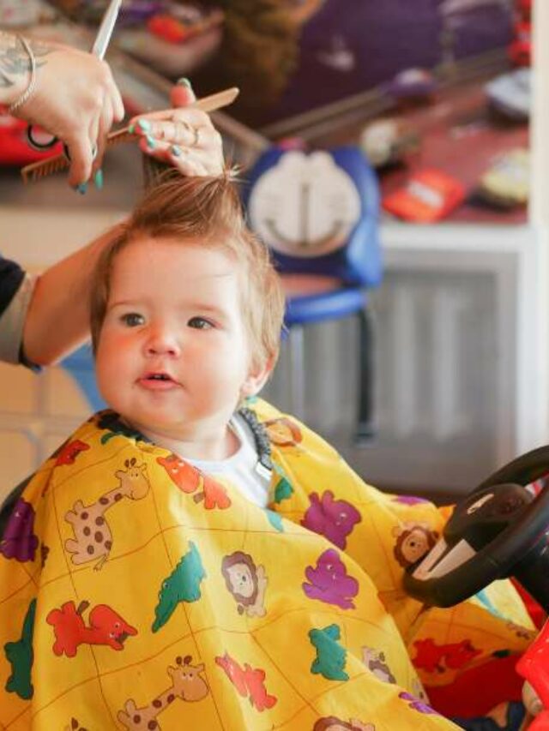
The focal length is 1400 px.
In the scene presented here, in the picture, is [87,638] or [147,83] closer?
[87,638]

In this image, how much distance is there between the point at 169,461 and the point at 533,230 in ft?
9.35

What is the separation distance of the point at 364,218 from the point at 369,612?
2.46 meters

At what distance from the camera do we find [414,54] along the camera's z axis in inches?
175

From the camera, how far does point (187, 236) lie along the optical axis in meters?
1.83

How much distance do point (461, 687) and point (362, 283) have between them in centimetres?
225

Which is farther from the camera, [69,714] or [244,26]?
[244,26]

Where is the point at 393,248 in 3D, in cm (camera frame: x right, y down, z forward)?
(39, -39, 459)

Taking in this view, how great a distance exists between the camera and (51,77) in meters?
1.77

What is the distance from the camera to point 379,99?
450 cm

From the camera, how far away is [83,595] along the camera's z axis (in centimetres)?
169

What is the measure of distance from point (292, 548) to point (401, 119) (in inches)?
113

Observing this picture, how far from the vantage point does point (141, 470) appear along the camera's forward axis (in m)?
1.76

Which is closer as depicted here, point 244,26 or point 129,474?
point 129,474

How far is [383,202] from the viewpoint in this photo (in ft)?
14.8

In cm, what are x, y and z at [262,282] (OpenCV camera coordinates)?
(-2, -11, 192)

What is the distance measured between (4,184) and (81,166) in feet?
10.0

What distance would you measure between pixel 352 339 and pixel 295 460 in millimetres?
2709

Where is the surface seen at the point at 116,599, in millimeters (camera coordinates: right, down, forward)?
(-191, 283, 1686)

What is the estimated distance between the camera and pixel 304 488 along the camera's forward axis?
2.00m

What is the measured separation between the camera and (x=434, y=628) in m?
2.04
